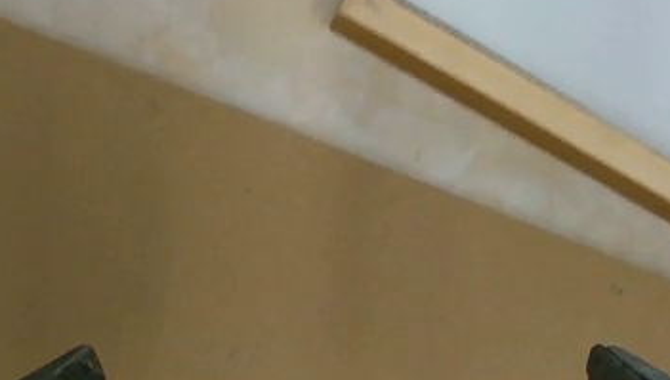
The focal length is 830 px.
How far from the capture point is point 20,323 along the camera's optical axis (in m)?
0.290

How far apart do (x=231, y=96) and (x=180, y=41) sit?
1.13 inches

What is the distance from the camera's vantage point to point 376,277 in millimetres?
317

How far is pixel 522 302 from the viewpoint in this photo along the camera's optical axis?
32.6 cm

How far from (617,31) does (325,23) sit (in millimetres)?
126

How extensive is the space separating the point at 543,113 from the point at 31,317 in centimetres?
20.6

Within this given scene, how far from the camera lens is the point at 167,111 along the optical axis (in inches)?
12.34

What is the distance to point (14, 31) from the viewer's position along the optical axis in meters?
0.309

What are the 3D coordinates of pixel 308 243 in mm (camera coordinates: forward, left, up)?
(314, 10, -21)

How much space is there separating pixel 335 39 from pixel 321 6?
0.014 meters

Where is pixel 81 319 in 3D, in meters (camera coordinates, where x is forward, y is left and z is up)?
(0.294, 0.091, -0.047)

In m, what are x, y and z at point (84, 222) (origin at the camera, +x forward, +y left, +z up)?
(0.301, 0.091, -0.012)

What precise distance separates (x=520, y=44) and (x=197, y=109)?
0.444 ft

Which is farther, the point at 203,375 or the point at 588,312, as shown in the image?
the point at 588,312

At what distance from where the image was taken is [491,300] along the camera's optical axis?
32.3cm

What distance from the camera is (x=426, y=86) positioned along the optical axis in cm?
33.6

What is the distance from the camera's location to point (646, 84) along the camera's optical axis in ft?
1.161

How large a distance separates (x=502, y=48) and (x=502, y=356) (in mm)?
125

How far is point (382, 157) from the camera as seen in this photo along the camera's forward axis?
32.8 centimetres
